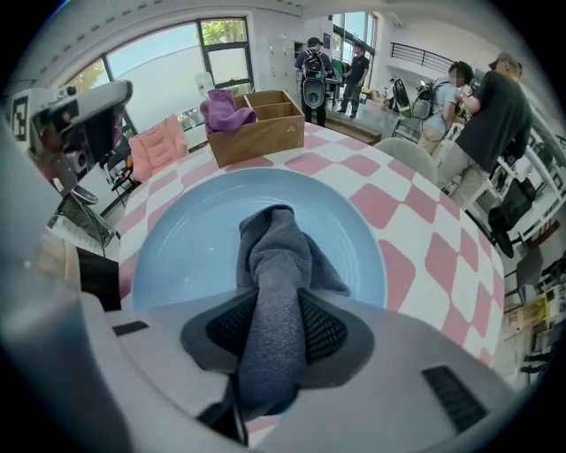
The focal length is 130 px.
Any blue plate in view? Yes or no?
Yes.
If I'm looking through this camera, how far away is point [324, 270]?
Roughly 113 mm.
